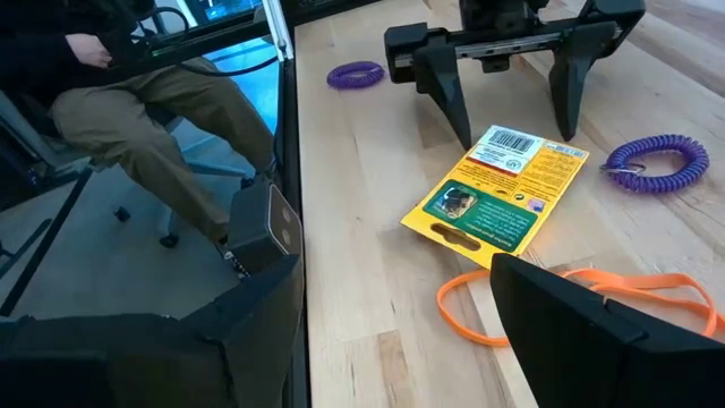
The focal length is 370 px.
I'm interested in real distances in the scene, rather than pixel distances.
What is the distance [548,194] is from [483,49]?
129 mm

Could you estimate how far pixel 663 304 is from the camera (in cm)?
17.6

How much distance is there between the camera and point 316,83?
408 millimetres

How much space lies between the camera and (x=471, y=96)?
1.070 feet

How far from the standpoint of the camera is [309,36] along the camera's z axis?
502 mm

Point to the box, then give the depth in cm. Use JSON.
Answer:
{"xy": [505, 190], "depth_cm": 23.4}

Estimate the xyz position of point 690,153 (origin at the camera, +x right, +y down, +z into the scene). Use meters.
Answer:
(0.199, -0.031, 0.225)

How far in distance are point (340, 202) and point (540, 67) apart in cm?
22.6

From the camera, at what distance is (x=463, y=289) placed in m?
0.21

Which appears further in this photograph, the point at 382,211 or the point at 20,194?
the point at 20,194

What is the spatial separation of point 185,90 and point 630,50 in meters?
1.22

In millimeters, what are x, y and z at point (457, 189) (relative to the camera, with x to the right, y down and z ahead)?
(57, -9, 242)

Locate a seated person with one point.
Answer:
(148, 103)

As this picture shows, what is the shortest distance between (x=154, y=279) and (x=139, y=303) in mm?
99

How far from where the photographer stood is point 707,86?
10.60 inches

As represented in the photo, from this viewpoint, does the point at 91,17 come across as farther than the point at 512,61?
Yes

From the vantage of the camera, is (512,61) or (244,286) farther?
(512,61)

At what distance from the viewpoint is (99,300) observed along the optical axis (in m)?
1.37

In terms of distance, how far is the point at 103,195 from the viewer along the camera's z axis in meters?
1.86
